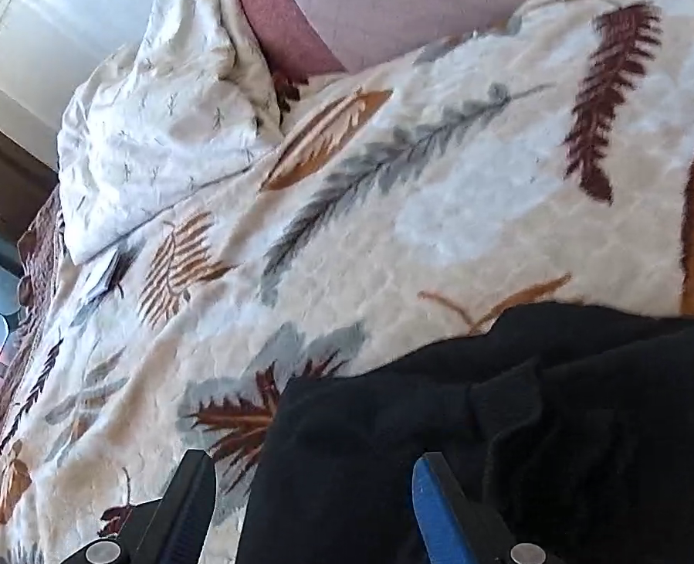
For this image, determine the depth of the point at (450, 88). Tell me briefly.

14.2 in or so.

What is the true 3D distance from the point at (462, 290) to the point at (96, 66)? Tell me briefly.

Best guess: 40.3 in.

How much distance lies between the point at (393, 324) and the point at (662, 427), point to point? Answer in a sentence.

My estimate is 6.0 in.

